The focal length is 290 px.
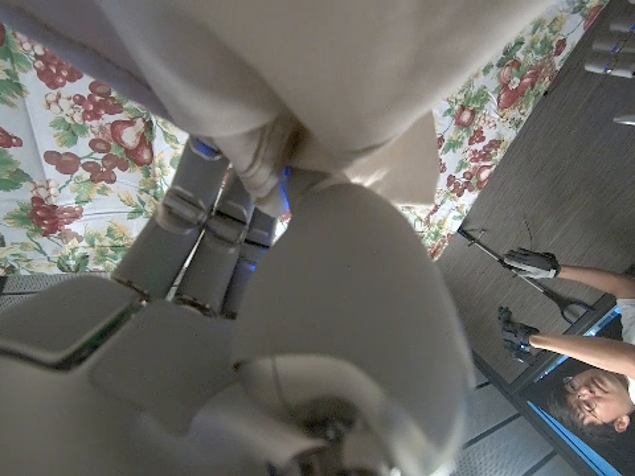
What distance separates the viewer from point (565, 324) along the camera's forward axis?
1.76 meters

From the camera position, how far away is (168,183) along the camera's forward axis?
0.60m

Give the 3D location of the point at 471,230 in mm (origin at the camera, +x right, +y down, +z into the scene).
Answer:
(969, -41, 2028)

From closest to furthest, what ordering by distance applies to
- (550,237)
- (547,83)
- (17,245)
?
(17,245) < (547,83) < (550,237)

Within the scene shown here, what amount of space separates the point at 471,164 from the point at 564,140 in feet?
3.30

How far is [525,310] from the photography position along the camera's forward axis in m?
1.86

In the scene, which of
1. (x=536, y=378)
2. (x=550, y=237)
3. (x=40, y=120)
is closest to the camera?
(x=40, y=120)

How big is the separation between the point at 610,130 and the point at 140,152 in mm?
2076

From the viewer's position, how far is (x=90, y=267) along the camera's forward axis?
62.5 centimetres

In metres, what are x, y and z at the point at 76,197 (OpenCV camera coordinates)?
(-0.489, -0.076, 0.540)

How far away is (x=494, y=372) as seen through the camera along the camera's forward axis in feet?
6.28

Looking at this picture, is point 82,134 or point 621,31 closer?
point 621,31

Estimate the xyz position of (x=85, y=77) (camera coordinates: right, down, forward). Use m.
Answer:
(-0.404, -0.259, 0.469)

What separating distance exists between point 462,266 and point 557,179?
652mm

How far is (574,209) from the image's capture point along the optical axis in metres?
1.73

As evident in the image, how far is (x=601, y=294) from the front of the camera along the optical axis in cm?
166.9

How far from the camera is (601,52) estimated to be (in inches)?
18.18

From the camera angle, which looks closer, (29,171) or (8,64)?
(8,64)

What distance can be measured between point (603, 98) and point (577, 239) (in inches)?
25.32

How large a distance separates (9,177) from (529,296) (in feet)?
7.47

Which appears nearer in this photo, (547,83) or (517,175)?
(547,83)

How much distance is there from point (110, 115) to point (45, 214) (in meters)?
0.23

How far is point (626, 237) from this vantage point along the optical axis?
5.340 ft
